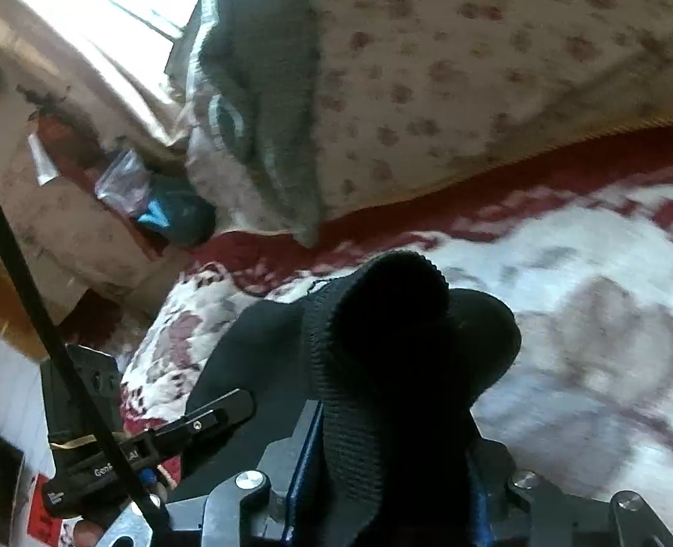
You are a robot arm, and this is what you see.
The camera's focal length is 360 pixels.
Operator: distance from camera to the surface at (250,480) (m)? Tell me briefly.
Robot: Close to 0.075 metres.
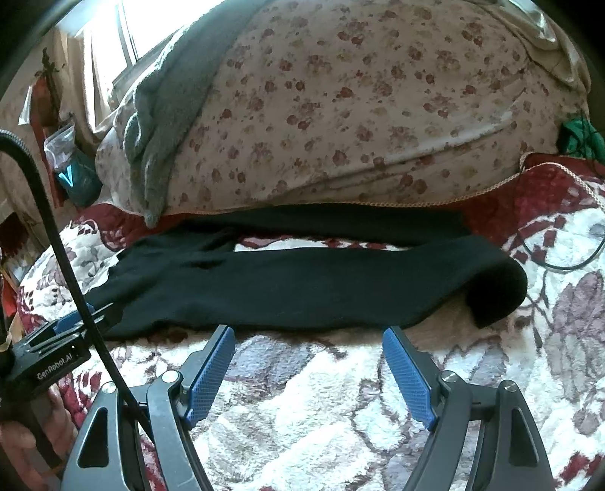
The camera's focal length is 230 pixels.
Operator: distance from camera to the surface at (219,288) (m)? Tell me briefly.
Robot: Close to 0.247 metres.
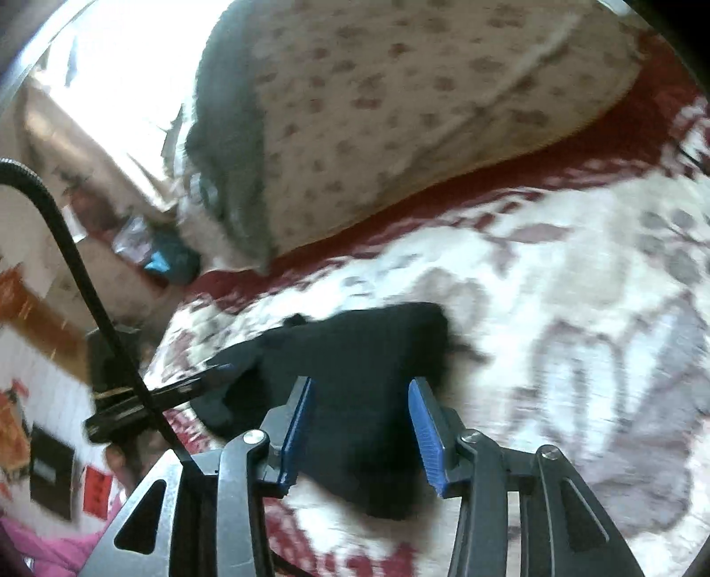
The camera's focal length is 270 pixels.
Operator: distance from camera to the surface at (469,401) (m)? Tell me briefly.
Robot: Close to 0.141 metres.
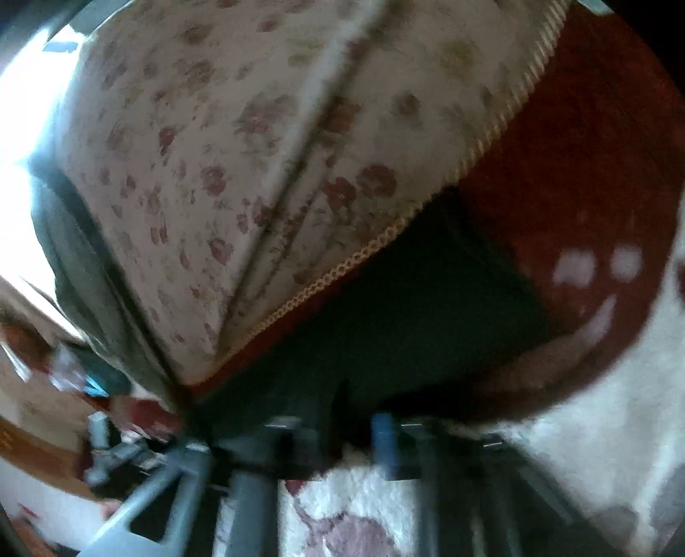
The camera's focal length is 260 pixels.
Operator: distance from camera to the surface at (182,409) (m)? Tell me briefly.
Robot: Close to 0.448 metres.
